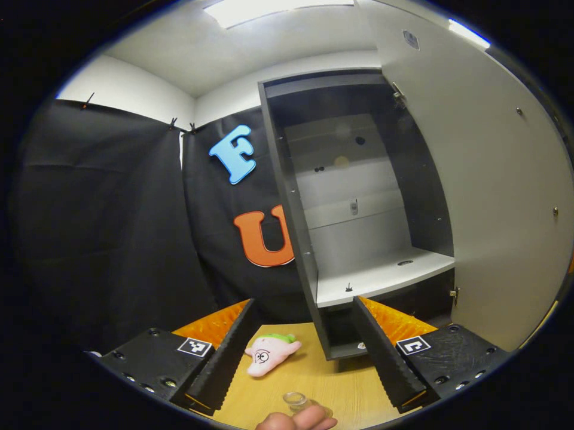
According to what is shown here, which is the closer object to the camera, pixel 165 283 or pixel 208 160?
pixel 165 283

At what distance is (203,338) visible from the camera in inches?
3.21

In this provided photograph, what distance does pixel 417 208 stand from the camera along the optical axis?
1.613 ft

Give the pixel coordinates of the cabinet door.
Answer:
[501,197]

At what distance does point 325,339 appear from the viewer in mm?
339

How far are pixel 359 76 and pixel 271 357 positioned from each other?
1029 mm

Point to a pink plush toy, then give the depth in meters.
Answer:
[269,353], 0.473 meters

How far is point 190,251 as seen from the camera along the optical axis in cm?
87.6

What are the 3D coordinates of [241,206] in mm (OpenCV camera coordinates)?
(-221, -45, 915)

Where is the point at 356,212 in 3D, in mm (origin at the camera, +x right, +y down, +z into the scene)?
(230, -8, 609)

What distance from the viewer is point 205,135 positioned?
3.458 ft

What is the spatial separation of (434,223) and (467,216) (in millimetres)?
155

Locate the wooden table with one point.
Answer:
[339, 388]

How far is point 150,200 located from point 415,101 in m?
1.096

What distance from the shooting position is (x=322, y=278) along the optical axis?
53.6 cm

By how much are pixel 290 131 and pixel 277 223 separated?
0.445m

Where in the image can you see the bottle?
[299,401]

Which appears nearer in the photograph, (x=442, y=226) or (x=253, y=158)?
(x=442, y=226)

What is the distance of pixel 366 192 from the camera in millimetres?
608

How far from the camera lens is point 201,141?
104.8 centimetres

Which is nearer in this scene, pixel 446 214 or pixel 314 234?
pixel 446 214
